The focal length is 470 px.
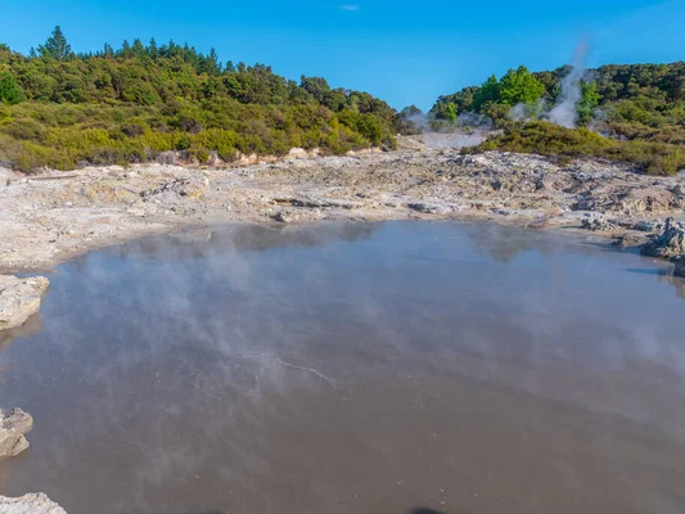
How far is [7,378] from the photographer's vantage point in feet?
18.2

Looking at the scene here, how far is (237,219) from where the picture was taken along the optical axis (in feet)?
44.4

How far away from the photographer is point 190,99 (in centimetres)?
4128

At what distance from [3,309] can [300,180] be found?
13934 millimetres

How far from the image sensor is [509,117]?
138ft

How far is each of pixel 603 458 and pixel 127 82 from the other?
44842mm

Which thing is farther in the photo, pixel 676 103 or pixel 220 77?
pixel 220 77

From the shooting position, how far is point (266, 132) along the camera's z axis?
27577 mm

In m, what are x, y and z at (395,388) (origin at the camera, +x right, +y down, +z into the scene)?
(0.61, 1.54, 5.48)

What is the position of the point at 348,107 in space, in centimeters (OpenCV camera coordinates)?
(62, -1500, 4681)

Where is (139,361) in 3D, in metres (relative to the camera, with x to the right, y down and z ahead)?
(-2.61, 1.35, 5.94)

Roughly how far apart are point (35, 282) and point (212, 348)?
3895 mm

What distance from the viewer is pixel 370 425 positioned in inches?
189

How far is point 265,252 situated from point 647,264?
26.9 feet

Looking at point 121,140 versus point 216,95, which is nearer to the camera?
point 121,140

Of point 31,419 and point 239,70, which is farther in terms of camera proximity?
point 239,70

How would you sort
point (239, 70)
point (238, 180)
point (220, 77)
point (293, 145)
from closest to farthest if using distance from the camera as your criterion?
point (238, 180) → point (293, 145) → point (220, 77) → point (239, 70)

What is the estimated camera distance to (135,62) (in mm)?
49057

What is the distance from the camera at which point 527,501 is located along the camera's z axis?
3931mm

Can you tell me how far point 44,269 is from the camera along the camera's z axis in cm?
909

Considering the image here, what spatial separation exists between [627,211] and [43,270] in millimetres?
15071

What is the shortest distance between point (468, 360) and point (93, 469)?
4344 millimetres

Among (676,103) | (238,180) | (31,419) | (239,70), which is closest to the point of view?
(31,419)
